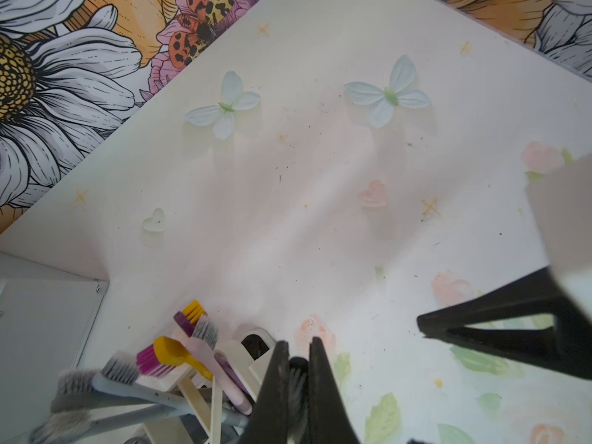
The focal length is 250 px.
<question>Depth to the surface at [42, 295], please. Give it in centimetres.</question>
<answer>26.0</answer>
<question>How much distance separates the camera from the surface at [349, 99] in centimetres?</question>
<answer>35.5</answer>
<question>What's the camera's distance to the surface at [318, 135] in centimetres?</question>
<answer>34.8</answer>
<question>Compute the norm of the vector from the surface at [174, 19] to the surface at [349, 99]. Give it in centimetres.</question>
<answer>29.3</answer>
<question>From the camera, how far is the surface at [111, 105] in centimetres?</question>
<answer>39.3</answer>
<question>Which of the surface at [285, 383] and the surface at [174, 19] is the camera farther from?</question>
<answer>surface at [174, 19]</answer>
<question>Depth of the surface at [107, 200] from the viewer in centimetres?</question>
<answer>37.2</answer>
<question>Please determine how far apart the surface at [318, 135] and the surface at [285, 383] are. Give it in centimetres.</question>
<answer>31.8</answer>
